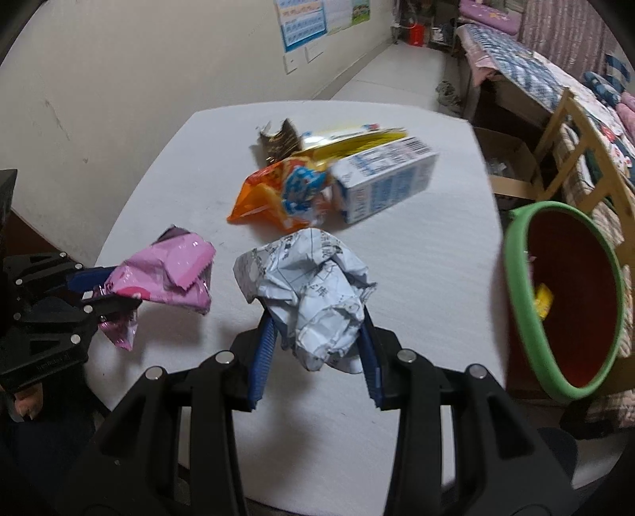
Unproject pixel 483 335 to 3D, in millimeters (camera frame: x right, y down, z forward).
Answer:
(153, 79, 174)

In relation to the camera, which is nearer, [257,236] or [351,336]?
[351,336]

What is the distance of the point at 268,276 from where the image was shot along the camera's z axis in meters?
0.100

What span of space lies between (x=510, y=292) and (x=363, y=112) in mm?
323

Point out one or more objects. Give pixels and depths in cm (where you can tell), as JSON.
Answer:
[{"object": "yellow packet", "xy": [357, 139], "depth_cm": 23.8}, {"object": "cardboard box", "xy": [508, 167], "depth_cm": 63.5}, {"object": "orange snack bag", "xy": [270, 191], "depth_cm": 21.7}, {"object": "green-rimmed red bin", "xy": [564, 298]}, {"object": "dark wrapper", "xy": [278, 139], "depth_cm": 30.6}]

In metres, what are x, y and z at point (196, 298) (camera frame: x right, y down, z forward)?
(-0.072, 0.030, 0.134)

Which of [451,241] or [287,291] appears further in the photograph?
[451,241]

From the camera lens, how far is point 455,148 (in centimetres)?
28.5

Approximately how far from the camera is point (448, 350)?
174 millimetres

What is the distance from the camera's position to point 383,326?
19.4 cm

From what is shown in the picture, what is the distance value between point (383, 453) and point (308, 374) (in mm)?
97

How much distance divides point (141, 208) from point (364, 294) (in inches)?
14.34

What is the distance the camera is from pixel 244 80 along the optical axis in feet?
2.116

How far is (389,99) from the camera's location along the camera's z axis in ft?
3.759

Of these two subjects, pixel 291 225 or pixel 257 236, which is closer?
pixel 291 225

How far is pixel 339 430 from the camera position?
156 mm

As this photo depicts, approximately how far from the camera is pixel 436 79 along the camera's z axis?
1276 millimetres

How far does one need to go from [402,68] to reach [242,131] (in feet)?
5.725
